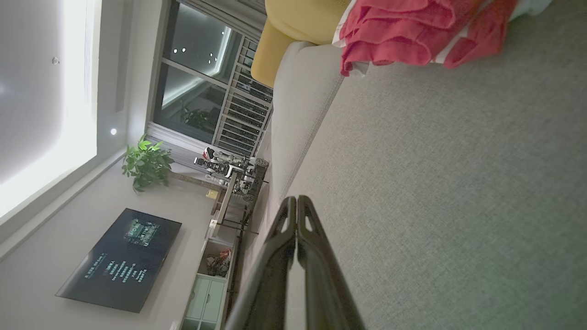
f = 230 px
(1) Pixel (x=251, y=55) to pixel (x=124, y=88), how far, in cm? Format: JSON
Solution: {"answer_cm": 183.3}
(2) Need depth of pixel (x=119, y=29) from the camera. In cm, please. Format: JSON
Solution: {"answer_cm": 264.1}
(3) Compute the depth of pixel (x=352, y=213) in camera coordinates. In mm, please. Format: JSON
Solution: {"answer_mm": 240}
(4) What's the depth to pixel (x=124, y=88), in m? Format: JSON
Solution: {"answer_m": 3.134}
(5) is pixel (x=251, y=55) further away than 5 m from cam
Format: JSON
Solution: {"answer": false}
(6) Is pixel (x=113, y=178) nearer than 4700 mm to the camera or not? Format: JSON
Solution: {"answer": true}
